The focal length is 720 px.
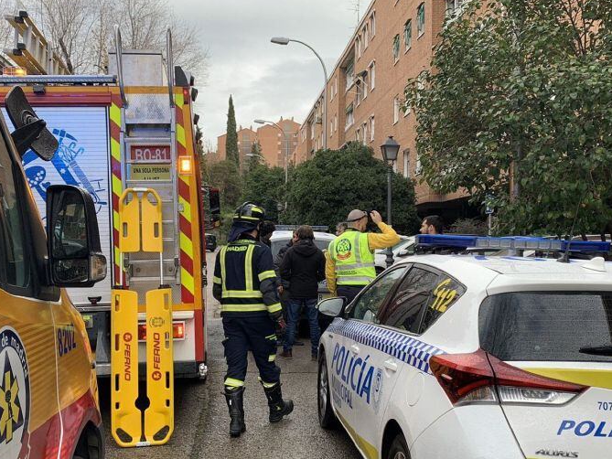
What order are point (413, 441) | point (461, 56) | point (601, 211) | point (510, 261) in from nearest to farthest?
point (413, 441) → point (510, 261) → point (601, 211) → point (461, 56)

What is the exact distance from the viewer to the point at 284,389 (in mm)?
7443

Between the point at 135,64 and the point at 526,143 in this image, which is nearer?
the point at 135,64

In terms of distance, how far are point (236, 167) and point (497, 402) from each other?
6246 cm

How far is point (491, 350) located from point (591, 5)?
672cm

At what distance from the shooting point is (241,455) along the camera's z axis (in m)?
5.15

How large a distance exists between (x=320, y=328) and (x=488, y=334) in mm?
6621

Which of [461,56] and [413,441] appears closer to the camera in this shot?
[413,441]

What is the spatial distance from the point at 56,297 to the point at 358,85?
4000 centimetres

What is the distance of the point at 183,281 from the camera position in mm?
5989

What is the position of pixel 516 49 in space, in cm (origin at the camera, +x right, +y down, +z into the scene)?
(243, -207, 856)

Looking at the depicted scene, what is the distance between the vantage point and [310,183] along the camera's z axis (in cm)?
2664

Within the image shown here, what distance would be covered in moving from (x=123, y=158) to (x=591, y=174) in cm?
479

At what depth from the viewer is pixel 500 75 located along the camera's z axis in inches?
340

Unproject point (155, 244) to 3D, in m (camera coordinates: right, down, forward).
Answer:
(-1.18, 0.12, 5.62)

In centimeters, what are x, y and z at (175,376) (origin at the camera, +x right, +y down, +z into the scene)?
(-108, 122, 585)

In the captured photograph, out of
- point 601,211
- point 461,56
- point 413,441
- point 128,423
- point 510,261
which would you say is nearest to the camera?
point 413,441

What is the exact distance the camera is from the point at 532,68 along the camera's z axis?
7900 millimetres

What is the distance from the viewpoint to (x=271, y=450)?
529cm

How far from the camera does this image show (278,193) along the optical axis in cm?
5075

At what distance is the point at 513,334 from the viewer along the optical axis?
119 inches

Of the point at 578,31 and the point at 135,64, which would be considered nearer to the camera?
the point at 135,64

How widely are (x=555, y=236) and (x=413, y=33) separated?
70.0 ft
